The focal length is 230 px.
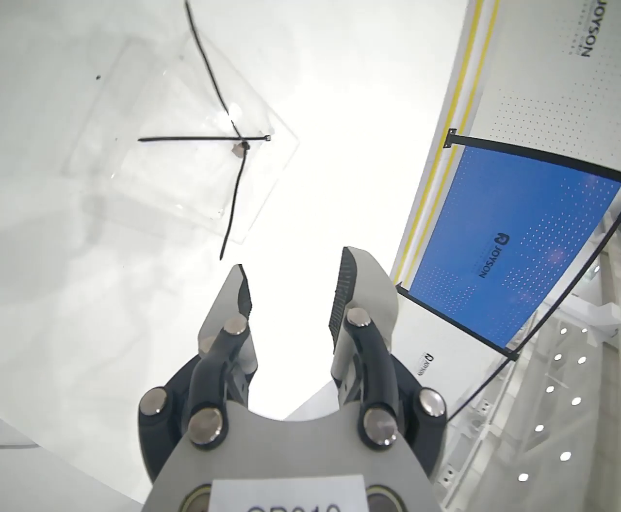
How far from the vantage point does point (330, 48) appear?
19.7 centimetres

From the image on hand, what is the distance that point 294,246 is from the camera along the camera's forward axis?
29.1 centimetres

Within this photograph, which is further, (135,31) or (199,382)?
(135,31)

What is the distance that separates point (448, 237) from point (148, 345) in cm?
230.1

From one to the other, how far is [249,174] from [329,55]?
0.135 metres

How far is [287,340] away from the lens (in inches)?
15.05

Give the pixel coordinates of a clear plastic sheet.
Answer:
(146, 185)

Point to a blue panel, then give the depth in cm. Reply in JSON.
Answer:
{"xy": [510, 233], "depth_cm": 158.5}

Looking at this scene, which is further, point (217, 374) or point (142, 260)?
point (142, 260)

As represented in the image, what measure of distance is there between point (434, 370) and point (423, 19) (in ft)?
9.757

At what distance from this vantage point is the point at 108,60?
12.2 centimetres

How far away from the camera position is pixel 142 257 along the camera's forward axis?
0.614 ft

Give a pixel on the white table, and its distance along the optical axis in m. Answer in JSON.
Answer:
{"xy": [58, 271], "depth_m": 0.156}

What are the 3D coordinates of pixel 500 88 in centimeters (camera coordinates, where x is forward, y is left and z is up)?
(137.5, -136.8, 114.4)

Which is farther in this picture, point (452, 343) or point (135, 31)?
point (452, 343)

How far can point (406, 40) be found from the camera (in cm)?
24.3

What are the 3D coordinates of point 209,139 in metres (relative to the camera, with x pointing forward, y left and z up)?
(0.178, 0.069, 0.092)

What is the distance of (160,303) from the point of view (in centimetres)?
21.5

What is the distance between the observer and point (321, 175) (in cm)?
26.4

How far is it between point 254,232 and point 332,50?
190 mm
